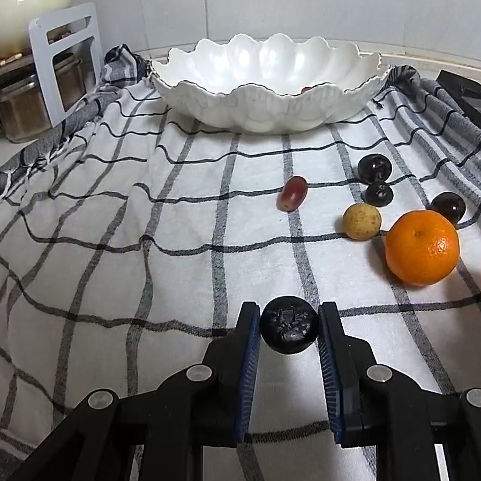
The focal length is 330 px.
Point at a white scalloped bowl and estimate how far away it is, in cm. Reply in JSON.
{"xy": [225, 99], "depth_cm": 26.6}
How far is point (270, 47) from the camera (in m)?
0.456
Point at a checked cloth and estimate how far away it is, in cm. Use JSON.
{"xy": [118, 246], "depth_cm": 21.2}
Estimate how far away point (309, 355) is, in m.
0.159
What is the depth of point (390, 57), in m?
0.491
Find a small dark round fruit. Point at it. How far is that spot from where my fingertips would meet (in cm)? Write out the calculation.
Where the fingertips would meet: at (287, 313), depth: about 13.1 cm
Small dark round fruit: at (287, 321), depth: about 11.5 cm
Forward = object depth - fingertip depth = 11.5 - 13.1 = -1.6 cm
Right of the fingertips: about 0.0 cm
Down from the fingertips: about -0.1 cm
Distance = sqrt(forward^2 + right^2 + down^2) = sqrt((-1.6)^2 + 0.0^2 + (-0.1)^2) = 1.6 cm
